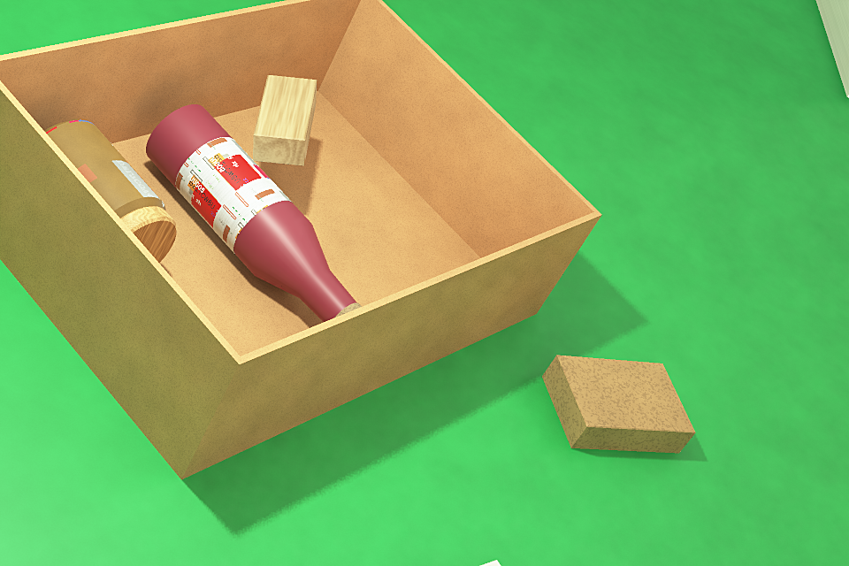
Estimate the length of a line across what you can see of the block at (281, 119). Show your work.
Physical size: about 4.4 cm
Edges: (258, 115), (312, 125)
Apparent size = sqrt((312 - 258)^2 + (125 - 115)^2) = 55 px
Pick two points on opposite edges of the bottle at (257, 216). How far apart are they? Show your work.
Physical size: about 5.8 cm
Edges: (227, 244), (283, 193)
Apparent size = sqrt((283 - 227)^2 + (244 - 193)^2) = 76 px
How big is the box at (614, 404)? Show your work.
Physical size: about 11.2 cm
Edges: (552, 400), (683, 409)
Apparent size = sqrt((683 - 552)^2 + (409 - 400)^2) = 131 px
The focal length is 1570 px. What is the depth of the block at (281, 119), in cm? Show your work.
Distance = focal length * physical size / apparent size = 1570 * 4.4 / 55 = 125.6 cm
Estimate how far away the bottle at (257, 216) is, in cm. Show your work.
Distance = focal length * physical size / apparent size = 1570 * 5.8 / 76 = 119.8 cm
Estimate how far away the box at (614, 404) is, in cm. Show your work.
Distance = focal length * physical size / apparent size = 1570 * 11.2 / 131 = 134.2 cm
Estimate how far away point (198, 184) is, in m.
1.214
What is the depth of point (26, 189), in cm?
108.4
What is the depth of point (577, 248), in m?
1.286
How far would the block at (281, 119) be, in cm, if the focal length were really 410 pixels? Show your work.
Distance = focal length * physical size / apparent size = 410 * 4.4 / 55 = 32.8 cm
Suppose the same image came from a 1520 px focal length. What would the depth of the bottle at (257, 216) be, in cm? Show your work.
Distance = focal length * physical size / apparent size = 1520 * 5.8 / 76 = 116.0 cm
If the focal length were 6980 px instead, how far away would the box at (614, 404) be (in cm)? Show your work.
Distance = focal length * physical size / apparent size = 6980 * 11.2 / 131 = 596.8 cm
